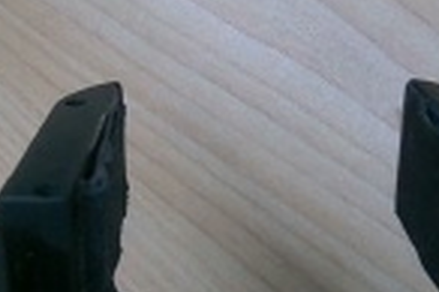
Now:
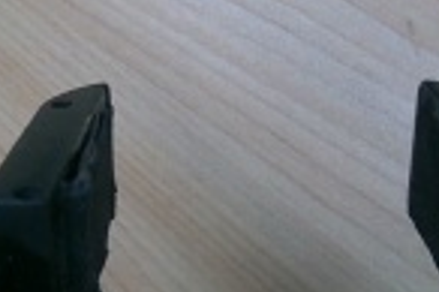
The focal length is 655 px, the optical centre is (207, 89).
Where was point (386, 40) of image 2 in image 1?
[373, 130]
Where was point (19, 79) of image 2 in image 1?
out of view
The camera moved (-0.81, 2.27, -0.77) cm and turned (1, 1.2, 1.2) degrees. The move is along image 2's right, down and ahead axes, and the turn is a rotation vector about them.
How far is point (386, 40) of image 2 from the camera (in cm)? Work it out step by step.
Match in image 1: (373, 130)
Lens distortion: small
Corrected for the turn = (373, 130) rotated by (-1, -1.2, -1.2) degrees = (360, 138)
Disparity in y = 138 - 40 = 98 px
Pixels from centre = 138 - 89 = 49 px
Depth = (focal length * move down - pixels from centre * move ahead) / disparity = (655 * 2.27 - 49 * (-0.77)) / 98 = (1486.85 - (-37.73)) / 98 = 1524.58 / 98 = 15.6 cm
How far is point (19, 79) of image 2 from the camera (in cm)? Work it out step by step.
Match in image 1: out of view, so can't triangulate
Depth: about 15.8 cm
